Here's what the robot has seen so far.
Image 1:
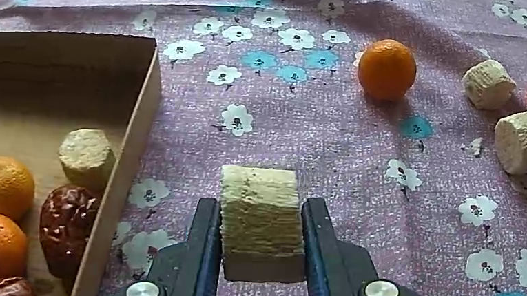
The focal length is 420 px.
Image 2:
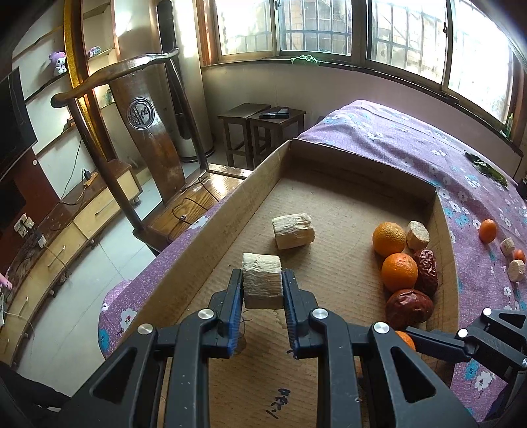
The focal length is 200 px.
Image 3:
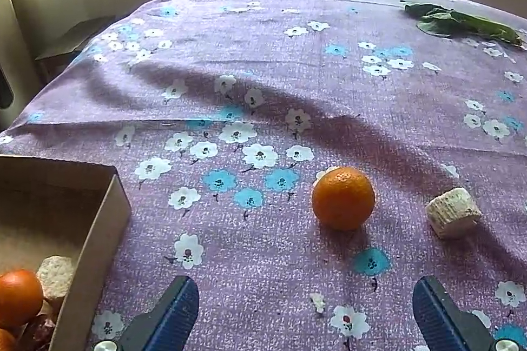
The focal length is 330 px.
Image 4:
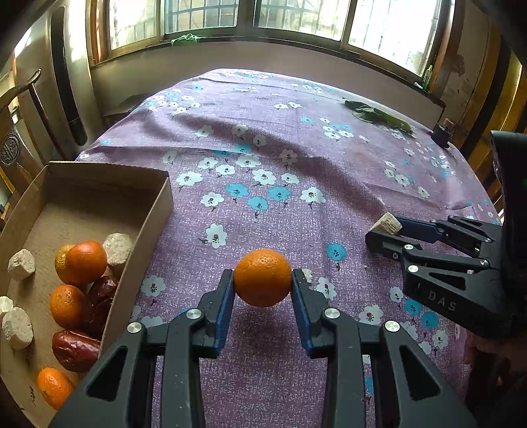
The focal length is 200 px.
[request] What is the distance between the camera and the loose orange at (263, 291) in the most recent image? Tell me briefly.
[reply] It's about 10.6 centimetres away.
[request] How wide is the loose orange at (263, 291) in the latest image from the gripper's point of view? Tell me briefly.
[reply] Just about 3.2 centimetres.
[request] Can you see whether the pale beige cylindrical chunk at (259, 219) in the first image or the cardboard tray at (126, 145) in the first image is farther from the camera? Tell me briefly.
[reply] The more distant is the cardboard tray.
